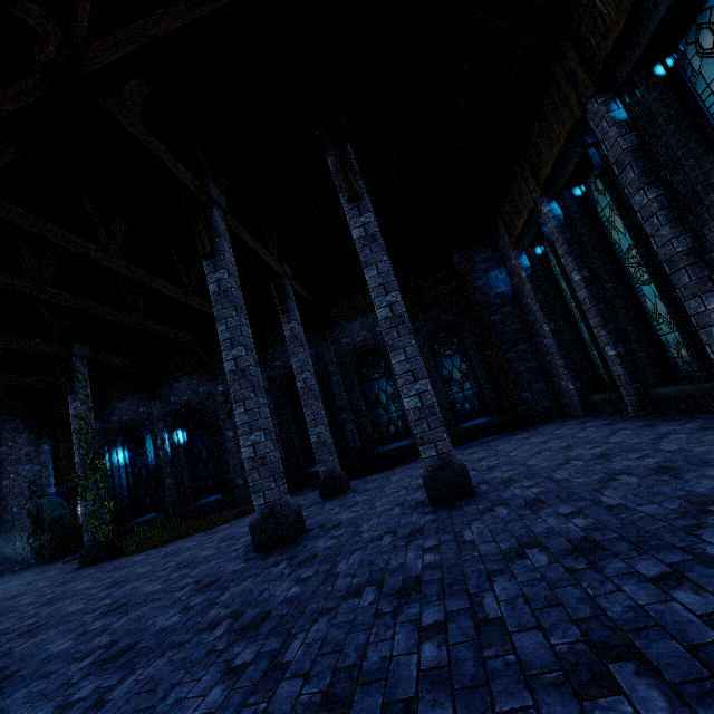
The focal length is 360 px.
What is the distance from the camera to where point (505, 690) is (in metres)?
1.75

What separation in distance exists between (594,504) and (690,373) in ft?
16.7

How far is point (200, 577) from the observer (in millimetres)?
5523

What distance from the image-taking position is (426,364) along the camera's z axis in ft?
44.7

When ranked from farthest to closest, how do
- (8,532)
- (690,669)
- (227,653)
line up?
(8,532) > (227,653) > (690,669)

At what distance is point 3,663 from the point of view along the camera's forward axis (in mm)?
4281

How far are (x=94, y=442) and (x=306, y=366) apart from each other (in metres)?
7.79

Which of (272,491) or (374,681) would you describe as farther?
(272,491)

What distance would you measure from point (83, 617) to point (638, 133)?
1147 centimetres

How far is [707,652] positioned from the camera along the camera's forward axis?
1628mm

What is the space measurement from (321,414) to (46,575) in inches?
403

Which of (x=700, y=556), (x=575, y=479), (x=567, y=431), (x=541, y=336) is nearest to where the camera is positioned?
(x=700, y=556)

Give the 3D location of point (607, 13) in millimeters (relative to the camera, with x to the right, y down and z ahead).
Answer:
(3807, -5214, 5426)

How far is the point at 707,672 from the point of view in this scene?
5.03 ft

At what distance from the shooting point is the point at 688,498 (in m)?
3.24

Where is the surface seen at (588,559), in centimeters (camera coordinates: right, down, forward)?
(176, 154, 271)

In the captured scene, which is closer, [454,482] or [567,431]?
[454,482]

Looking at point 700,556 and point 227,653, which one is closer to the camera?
point 700,556

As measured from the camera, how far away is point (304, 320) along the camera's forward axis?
14852 mm

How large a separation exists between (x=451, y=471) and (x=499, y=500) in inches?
33.1

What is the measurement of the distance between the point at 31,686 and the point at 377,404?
11.5 m

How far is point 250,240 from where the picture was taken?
909 centimetres

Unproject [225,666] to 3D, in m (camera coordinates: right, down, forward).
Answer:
(-1.00, 2.36, 2.73)
